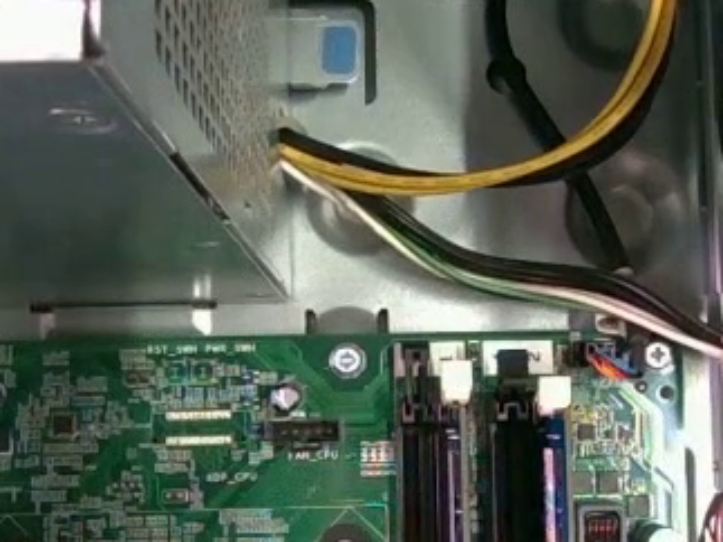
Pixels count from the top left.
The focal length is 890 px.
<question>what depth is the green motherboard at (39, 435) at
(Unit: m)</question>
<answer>Around 0.205 meters.</answer>
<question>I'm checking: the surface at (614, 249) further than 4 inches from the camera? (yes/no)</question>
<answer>Yes.</answer>
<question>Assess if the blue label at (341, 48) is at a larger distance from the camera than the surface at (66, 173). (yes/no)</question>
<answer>Yes.</answer>
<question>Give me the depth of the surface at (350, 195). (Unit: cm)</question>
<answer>Its depth is about 20.0 centimeters.</answer>
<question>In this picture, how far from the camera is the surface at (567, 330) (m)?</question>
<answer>Approximately 0.207 meters.</answer>
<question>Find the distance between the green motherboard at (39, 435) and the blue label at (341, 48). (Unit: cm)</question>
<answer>Looks like 11.8 centimeters.</answer>
